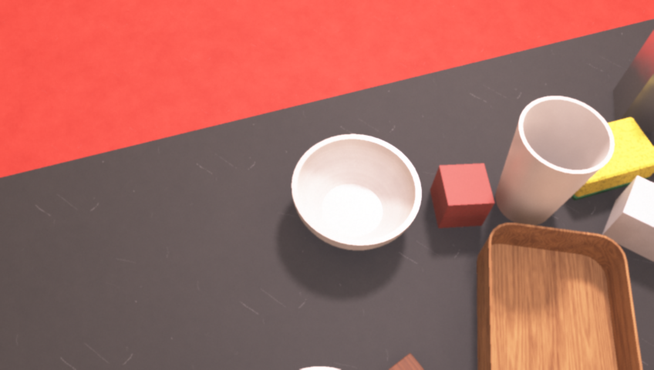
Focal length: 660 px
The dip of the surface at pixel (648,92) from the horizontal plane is 90°.
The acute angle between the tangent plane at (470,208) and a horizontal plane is 90°.
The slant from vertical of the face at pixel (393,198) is 45°.
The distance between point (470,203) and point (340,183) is 12.5 cm.
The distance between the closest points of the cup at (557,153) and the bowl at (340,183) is 7.9 cm.
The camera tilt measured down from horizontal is 58°.
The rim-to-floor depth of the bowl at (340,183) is 4.1 cm.
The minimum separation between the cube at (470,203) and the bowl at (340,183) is 2.2 cm.
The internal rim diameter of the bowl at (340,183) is 10.7 cm.
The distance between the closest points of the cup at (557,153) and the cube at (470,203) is 1.5 cm.
